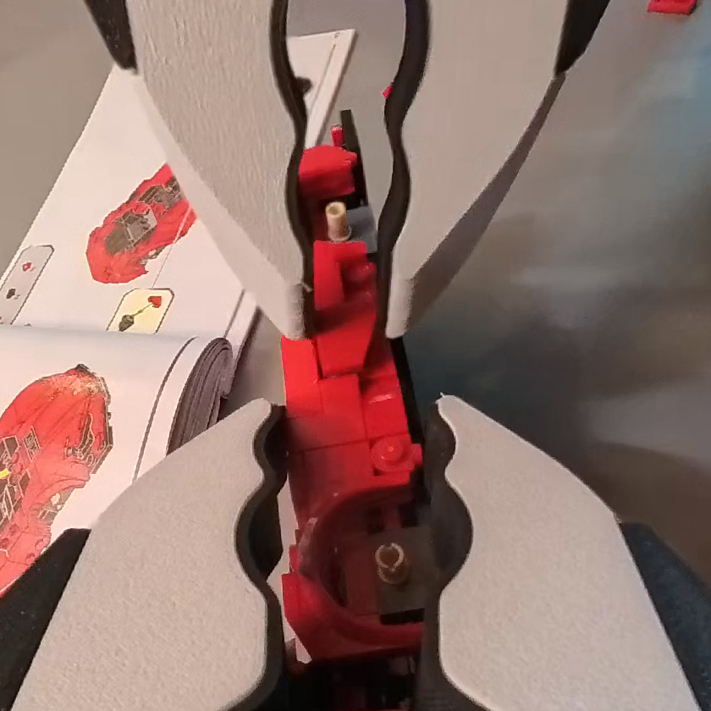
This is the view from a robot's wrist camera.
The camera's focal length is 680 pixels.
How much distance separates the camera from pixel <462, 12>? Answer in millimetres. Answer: approximately 111 millimetres
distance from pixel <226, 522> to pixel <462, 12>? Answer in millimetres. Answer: approximately 83 millimetres
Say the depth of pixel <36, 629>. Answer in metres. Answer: approximately 0.075 metres
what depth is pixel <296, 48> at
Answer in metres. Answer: approximately 0.339 metres
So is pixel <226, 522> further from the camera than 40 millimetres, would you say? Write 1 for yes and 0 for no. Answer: 1
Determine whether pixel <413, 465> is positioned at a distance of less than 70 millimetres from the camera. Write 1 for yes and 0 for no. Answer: 0
